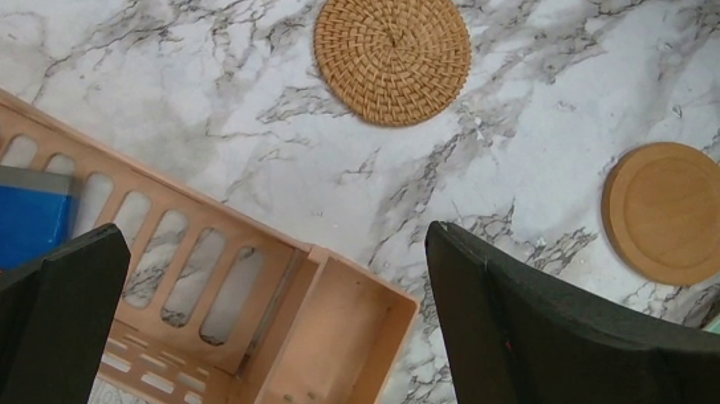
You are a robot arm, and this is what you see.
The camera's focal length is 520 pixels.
Operator: In the photo, does the woven coaster located at (391,40) appear to the left of the hand?
Robot: no
Operator: Estimate how much forward motion is left before the fingertips come level with the woven coaster located at (391,40). Round it.
Robot: Still 18cm.
Operator: How far would the fingers have to move in a straight line to touch the peach organizer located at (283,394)? Round it.
Robot: Around 18cm to the peach organizer.
